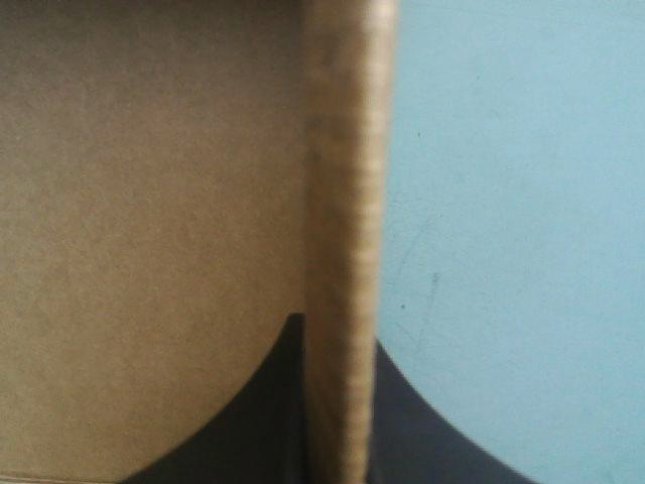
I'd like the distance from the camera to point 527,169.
46.2 cm
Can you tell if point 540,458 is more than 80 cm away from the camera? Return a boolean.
False
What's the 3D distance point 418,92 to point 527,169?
13.0 cm
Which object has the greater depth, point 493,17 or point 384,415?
Point 493,17
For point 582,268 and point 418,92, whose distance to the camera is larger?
Point 418,92
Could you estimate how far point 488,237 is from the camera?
44.0 cm
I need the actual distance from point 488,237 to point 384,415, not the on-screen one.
38.9 cm
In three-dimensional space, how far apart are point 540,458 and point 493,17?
42.1 cm
